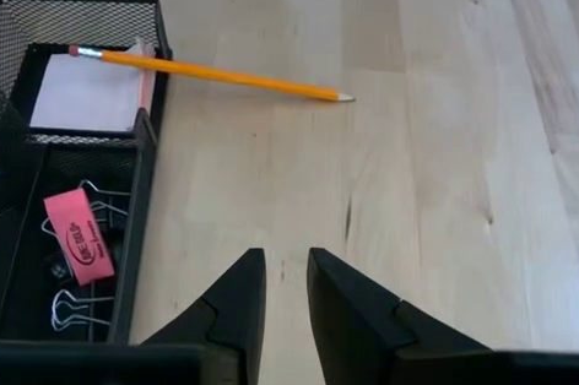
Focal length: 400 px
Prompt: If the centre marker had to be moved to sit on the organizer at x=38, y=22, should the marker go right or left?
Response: left

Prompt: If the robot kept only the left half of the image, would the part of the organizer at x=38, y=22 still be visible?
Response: yes

